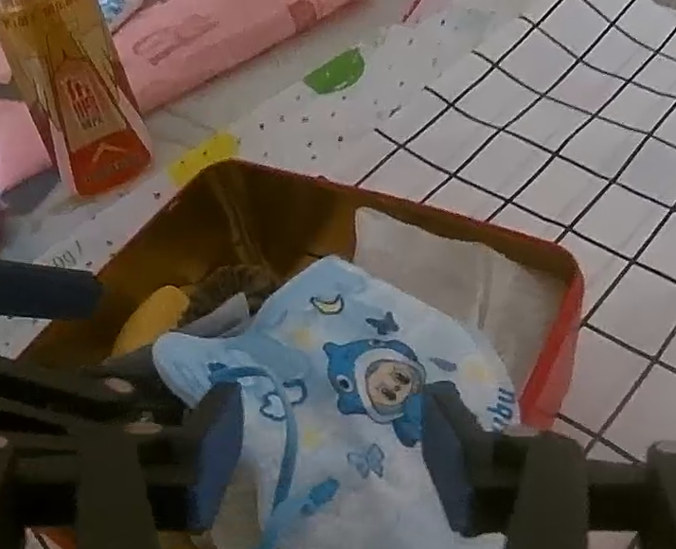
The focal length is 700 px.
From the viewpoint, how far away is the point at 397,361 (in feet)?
0.68

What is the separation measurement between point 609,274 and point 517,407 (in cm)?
15.2

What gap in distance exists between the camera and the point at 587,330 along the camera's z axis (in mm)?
305

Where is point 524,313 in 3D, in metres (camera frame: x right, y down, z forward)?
(0.065, 0.014, 0.239)

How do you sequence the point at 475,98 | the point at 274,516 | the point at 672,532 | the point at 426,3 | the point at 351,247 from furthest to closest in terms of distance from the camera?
the point at 426,3 → the point at 475,98 → the point at 351,247 → the point at 274,516 → the point at 672,532

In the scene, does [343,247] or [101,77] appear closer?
[343,247]

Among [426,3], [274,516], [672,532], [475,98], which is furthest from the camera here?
[426,3]

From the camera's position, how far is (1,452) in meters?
0.08

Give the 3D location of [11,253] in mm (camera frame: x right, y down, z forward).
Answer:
(-207, -12, 414)

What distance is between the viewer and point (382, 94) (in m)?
0.46

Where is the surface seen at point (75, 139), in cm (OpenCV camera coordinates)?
(-16.1, -8.1, 40.6)

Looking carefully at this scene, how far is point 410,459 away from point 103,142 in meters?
0.31

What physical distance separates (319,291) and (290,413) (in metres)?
0.05

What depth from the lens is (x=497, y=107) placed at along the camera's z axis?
16.80 inches

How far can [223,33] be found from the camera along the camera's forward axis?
521 millimetres

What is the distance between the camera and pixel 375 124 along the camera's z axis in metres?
0.44

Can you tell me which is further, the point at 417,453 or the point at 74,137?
the point at 74,137

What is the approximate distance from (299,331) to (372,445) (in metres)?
0.04

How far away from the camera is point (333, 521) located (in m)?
0.17

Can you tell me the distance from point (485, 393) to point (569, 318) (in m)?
0.06

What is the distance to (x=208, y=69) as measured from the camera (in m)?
0.51

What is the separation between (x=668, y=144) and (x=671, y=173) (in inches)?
0.96
